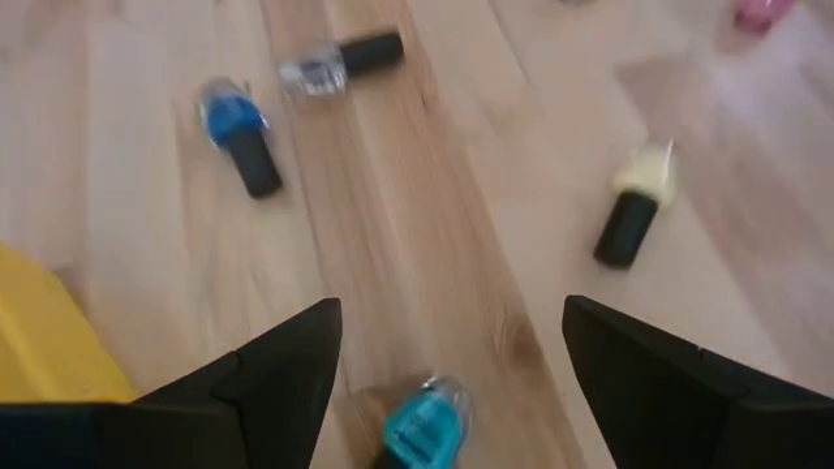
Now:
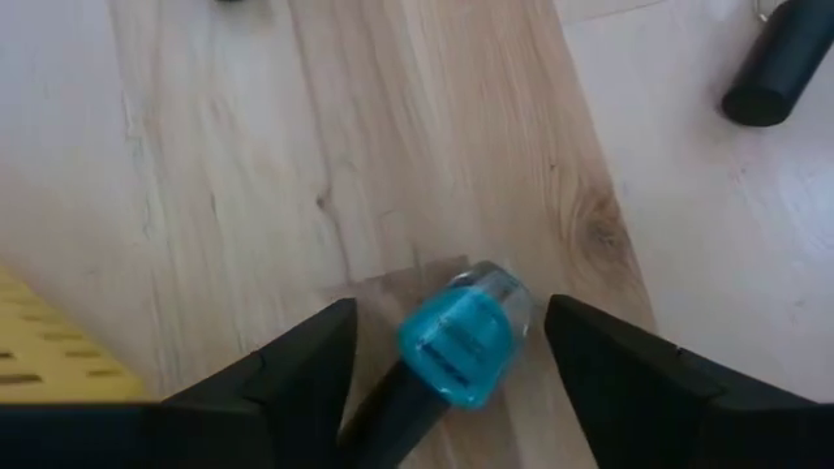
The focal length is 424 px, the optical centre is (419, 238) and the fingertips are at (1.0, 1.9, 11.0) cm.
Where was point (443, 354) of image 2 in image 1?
[413, 441]
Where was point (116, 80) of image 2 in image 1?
[185, 256]
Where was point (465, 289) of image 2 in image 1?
[429, 394]
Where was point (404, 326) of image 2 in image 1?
[387, 422]
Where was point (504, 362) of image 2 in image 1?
[456, 445]
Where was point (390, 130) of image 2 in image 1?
[374, 283]
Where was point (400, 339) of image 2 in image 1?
[385, 431]
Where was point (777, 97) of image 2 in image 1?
[624, 252]
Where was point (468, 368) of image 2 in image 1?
[430, 449]
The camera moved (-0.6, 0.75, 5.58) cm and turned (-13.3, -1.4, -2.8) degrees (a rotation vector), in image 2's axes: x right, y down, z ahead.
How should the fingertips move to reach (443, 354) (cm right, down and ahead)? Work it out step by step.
In image 1: (413, 441)
Lens distortion: small
Corrected for the turn = (413, 441) rotated by (13.3, 1.4, 2.8) degrees = (417, 330)
Parallax in x = 417 - 443 = -26 px
Pixels from centre = 417 - 419 = -2 px
Depth = (focal length * move right - pixels from centre * move ahead) / parallax = (424 * (-0.6) - (-2) * 5.58) / (-26) = (-254.4 - (-11.16)) / (-26) = -243.24 / (-26) = 9.4 cm
Right of the camera = (x - centre x) * depth / focal length = (443 - 419) * 9.4 / 424 = 0.5 cm
Down from the camera = (y - centre y) * depth / focal length = (354 - 238) * 9.4 / 424 = 2.6 cm
Offset = (right, down, depth) - fingertips = (0.5, 2.6, 9.4) - (1.0, 1.9, 11.0) = (-0.5, 0.7, -1.6) cm
Would the fingertips close on that exact spot? yes
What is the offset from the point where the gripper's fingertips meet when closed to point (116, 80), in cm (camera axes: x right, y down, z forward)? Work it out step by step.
In image 1: (185, 256)
Lens distortion: small
Corrected for the turn = (185, 256) rotated by (13.3, 1.4, 2.8) degrees = (196, 146)
Parallax in x = 196 - 116 = 80 px
Pixels from centre = 196 - 419 = -223 px
Depth = (focal length * move right - pixels from centre * move ahead) / parallax = (424 * (-0.6) - (-223) * 5.58) / 80 = (-254.4 - (-1244.34)) / 80 = 989.94 / 80 = 12.4 cm
Right of the camera: about -9.0 cm
Down from the camera: about -4.7 cm
Offset = (right, down, depth) - fingertips = (-9.0, -4.7, 12.4) - (1.0, 1.9, 11.0) = (-10.0, -6.6, 1.4) cm
Would the fingertips close on that exact spot? no
